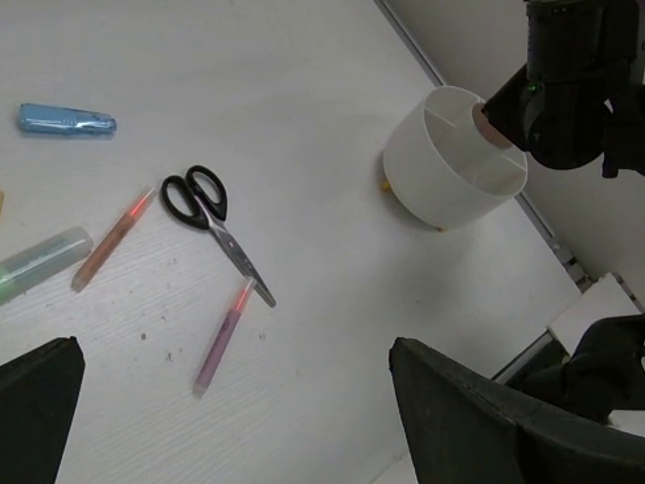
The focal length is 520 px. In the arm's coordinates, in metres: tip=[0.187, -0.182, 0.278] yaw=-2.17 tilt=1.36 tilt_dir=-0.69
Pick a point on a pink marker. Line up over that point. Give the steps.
Pink marker: at (213, 360)
Where the gripper would land: (106, 466)
Gap right in the picture ≈ 0.079 m
Gap up in the picture ≈ 0.089 m
Picture right, in the arm's axes = (cos(yaw), sin(yaw)) = (cos(-2.17), sin(-2.17)) = (-0.564, -0.826)
Picture up, in the arm's axes = (-sin(yaw), cos(yaw)) = (0.826, -0.564)
Move = gap right × picture right + gap up × picture up = 0.079 × (-0.564, -0.826) + 0.089 × (0.826, -0.564) = (0.029, -0.115) m
New position = tip + move = (0.187, -0.182) + (0.029, -0.115) = (0.216, -0.297) m
Length of the move = √(0.029² + (-0.115)²) = 0.119 m
Lined up to begin with (within 0.02 m)? 0.119 ≥ 0.02, so no
